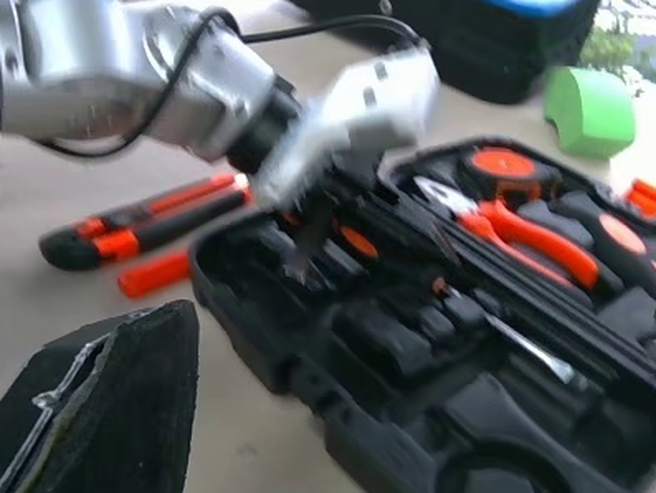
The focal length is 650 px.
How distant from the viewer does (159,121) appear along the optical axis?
0.32 metres

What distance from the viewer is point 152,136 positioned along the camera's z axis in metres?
0.33

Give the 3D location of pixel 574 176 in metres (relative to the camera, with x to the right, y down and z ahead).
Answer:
(0.168, -0.048, 0.442)

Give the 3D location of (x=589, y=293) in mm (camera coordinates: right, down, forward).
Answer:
(140, 26, 346)

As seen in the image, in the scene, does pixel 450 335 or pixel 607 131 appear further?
pixel 607 131

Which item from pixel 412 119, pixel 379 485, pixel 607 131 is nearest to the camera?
pixel 379 485

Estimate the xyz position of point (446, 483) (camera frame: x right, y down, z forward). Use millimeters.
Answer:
(46, 91, 249)

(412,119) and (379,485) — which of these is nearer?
(379,485)

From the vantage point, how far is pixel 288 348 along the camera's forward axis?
0.29 metres

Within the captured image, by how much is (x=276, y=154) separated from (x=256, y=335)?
0.09 m

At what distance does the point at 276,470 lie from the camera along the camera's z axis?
0.852 feet

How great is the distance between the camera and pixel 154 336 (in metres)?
0.09

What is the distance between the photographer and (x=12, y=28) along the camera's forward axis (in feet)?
0.91

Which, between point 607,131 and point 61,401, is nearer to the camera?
point 61,401

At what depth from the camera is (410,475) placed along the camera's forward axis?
0.25 meters

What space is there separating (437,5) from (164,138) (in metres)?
0.33

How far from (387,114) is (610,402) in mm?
166

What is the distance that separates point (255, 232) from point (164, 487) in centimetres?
26.2

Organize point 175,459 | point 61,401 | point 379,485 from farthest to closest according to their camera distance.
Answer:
1. point 379,485
2. point 175,459
3. point 61,401

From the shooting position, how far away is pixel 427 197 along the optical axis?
1.269 ft

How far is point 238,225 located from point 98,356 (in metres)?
0.27

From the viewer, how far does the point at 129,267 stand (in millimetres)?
350
